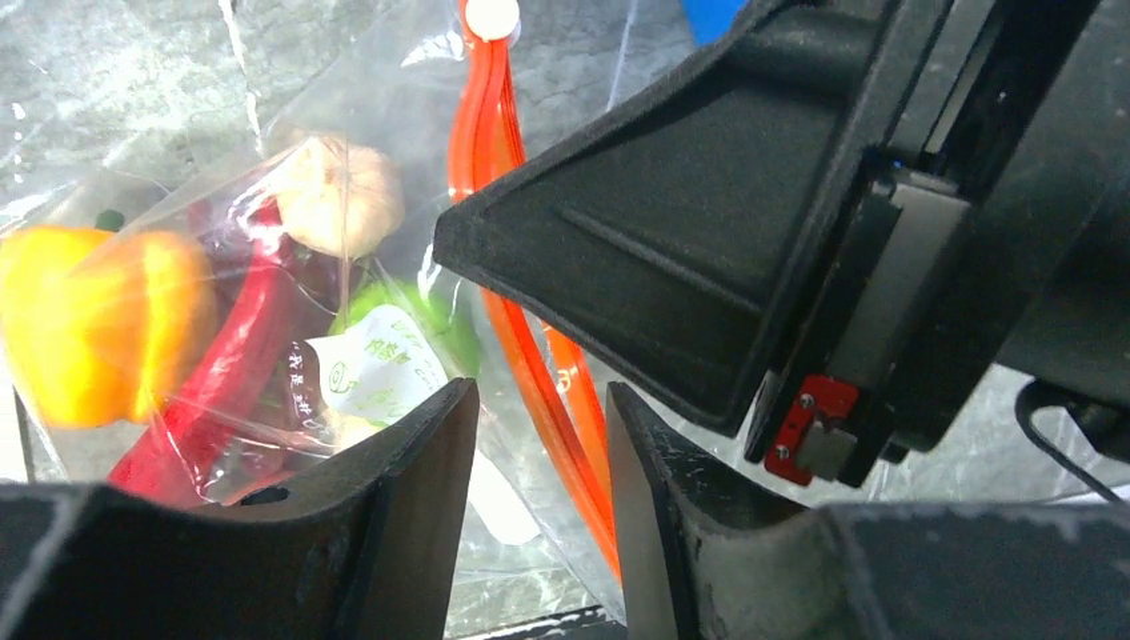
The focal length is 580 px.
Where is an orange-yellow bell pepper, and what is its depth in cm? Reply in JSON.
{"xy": [107, 319], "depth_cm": 21.2}
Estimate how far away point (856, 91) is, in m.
0.078
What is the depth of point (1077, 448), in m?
0.383
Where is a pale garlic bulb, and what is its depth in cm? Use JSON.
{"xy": [335, 180], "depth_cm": 22.4}
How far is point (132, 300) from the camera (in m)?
0.218
